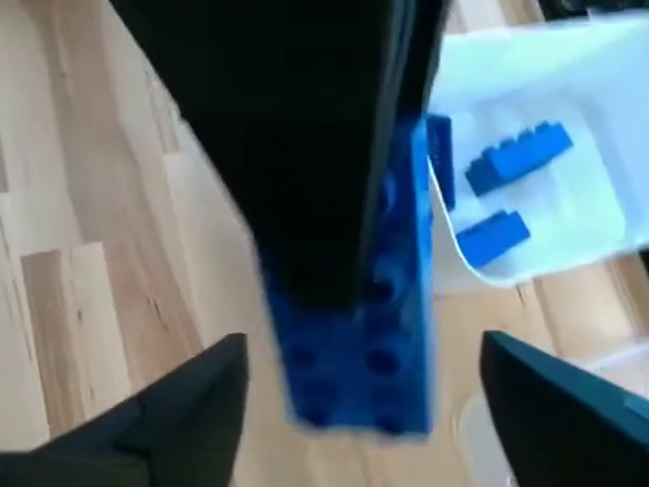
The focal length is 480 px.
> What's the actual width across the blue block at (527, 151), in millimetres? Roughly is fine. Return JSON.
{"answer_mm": 26}
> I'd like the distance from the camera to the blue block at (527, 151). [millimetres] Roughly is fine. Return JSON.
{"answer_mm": 328}
